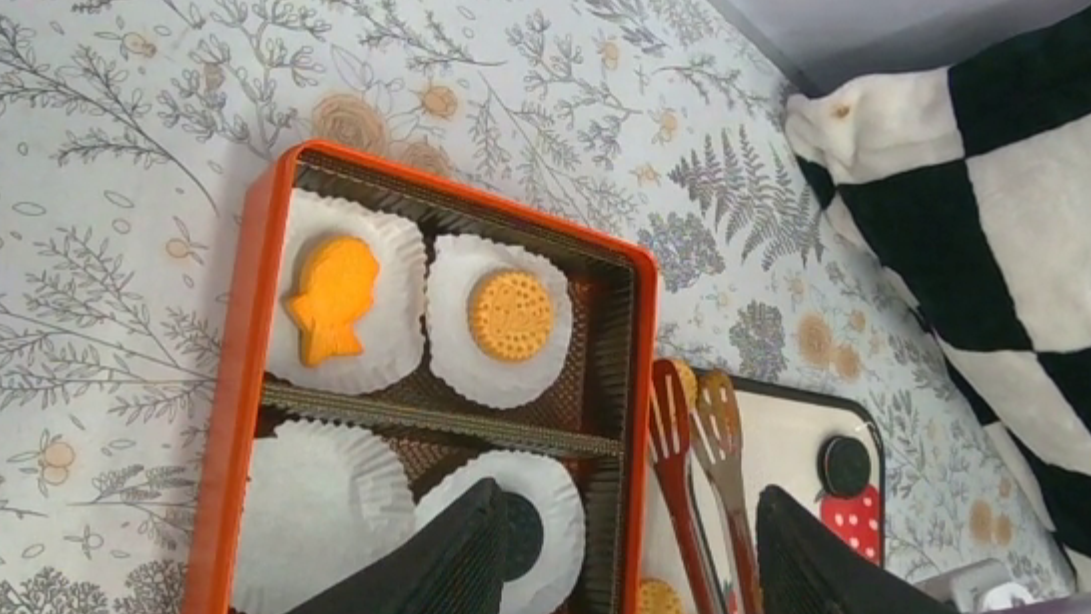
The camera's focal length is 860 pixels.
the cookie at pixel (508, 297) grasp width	46 mm
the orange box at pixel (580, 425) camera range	482 mm
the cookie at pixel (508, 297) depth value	455 mm
